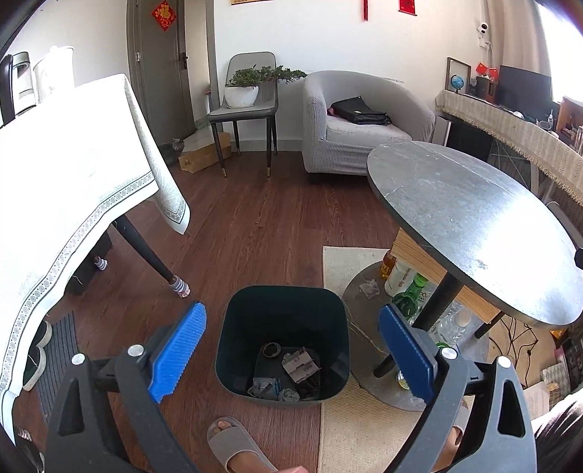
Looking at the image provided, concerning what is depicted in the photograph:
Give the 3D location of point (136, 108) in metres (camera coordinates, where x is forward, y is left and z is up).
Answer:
(0.345, 0.328, 0.273)

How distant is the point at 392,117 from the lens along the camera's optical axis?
3.876 feet

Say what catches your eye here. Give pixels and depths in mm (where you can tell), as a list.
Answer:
- cloth-covered table (69, 187)
- dark teal trash bin (282, 303): 475 mm
- crumpled scrap (369, 288): 610 mm
- beige rug (352, 433)
- armchair (363, 135): 1033 mm
- plant (248, 102): 1227 mm

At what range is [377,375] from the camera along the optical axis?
41.3cm

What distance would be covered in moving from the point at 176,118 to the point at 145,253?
7.219 ft

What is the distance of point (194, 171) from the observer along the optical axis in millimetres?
1535

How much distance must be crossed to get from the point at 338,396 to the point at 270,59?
72.06 inches

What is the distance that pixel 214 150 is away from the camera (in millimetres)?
1595

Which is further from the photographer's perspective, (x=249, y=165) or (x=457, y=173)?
(x=249, y=165)

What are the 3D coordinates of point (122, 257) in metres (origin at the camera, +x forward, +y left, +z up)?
(0.892, 0.826, -0.097)

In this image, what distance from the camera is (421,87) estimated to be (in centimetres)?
126.0

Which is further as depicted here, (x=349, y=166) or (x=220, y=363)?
(x=349, y=166)

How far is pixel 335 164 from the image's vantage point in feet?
3.809

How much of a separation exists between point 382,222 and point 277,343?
0.753 meters

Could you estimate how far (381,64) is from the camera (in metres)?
1.213

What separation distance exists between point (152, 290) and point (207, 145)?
54.26 inches

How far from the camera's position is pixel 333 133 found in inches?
41.05

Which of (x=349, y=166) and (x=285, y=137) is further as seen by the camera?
(x=285, y=137)
